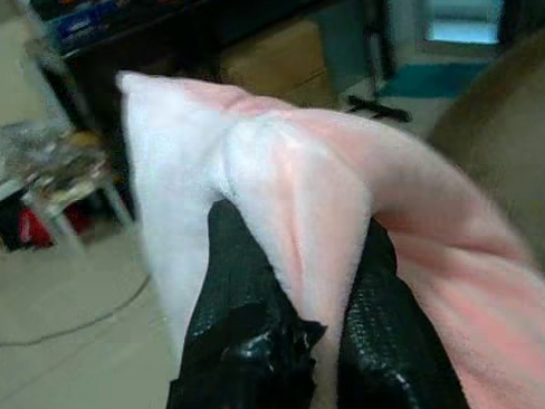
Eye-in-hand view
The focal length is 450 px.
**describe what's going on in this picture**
two black, tape-wrapped gripper fingers are pinching a soft pink and white piece of fabric that looks like a pillow. behind it is a room with a pale floor, a cluttered light-coloured stool or small table on the left, and a cardboard-coloured box near the top. a thin cable runs across the floor on the left.

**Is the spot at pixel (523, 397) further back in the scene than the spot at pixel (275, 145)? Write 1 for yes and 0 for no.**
1

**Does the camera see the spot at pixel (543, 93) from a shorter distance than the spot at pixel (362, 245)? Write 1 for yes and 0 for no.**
0

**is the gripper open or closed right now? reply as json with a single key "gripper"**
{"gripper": "closed"}

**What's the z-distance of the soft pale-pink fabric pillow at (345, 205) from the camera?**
about 66 millimetres

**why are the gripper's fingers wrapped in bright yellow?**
they aren't yellow, the fingers are wrapped in black.

